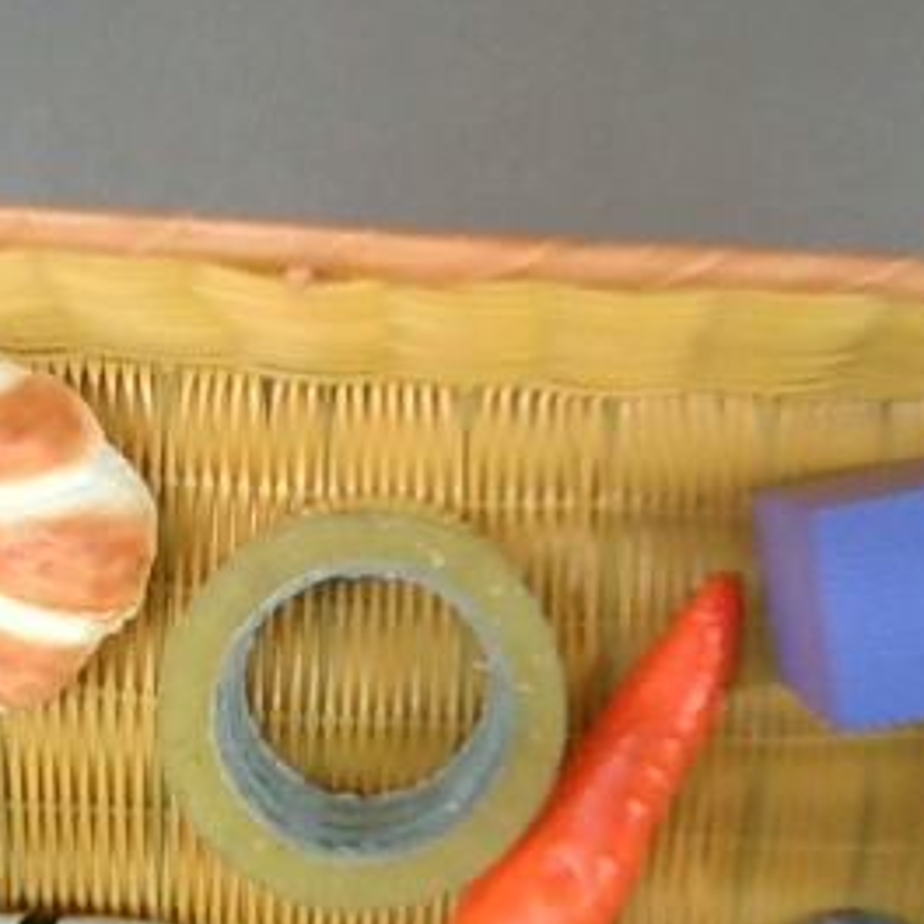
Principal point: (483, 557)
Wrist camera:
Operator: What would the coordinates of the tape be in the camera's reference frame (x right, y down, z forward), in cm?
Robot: (-7.7, 4.5, 36.9)
